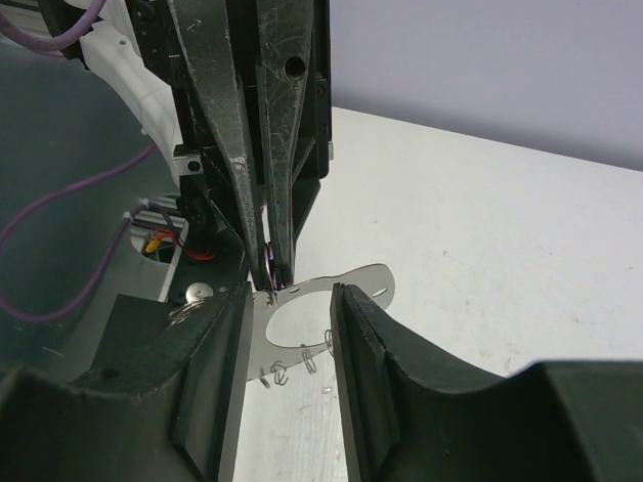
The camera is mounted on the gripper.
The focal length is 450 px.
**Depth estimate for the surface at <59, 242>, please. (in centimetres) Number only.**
49.9

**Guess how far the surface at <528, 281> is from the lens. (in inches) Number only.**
23.2

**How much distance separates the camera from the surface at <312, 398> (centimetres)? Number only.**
46.4

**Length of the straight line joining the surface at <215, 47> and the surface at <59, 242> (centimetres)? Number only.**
43.4

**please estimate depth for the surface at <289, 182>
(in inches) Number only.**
6.4

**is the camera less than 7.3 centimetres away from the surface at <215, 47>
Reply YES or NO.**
NO

